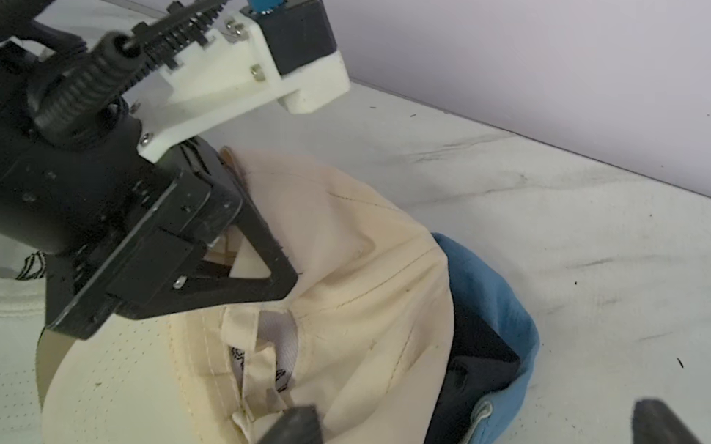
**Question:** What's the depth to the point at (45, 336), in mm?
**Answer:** About 361 mm.

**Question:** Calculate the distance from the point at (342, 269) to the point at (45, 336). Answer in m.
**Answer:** It's about 0.183 m.

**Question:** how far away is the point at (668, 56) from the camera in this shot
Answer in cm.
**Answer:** Roughly 37.8 cm.

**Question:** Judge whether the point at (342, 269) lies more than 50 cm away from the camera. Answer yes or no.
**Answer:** no

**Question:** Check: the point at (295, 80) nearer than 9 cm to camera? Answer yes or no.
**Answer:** no

